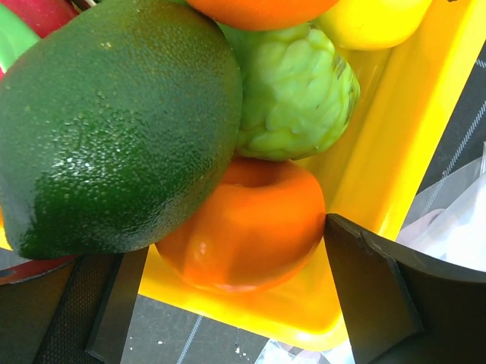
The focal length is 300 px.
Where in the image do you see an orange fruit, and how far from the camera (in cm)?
(243, 227), 10.9 cm

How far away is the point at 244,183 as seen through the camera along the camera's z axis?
0.131m

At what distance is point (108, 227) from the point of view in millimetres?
75

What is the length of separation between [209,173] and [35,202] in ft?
0.143

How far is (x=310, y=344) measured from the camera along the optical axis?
5.94 inches

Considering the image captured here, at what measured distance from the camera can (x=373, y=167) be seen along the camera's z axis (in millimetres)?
149

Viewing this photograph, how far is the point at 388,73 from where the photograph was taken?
0.517 feet

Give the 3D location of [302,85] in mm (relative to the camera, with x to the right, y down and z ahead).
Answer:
(22, -37, 111)

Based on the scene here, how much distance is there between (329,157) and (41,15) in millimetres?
156

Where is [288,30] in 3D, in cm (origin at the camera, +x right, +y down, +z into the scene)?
(1.6, -5.5, 10.7)

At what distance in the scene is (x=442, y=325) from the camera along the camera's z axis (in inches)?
2.47

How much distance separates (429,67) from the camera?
131mm

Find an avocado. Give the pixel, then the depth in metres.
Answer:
(114, 128), 0.071 metres

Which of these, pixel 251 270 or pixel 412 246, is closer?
pixel 251 270

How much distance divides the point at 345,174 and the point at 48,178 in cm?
14.5

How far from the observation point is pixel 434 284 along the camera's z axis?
0.065 m

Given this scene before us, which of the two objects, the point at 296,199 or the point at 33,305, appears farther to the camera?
the point at 296,199

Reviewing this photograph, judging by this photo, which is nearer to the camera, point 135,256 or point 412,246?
point 135,256

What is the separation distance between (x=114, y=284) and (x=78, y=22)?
8.2 cm
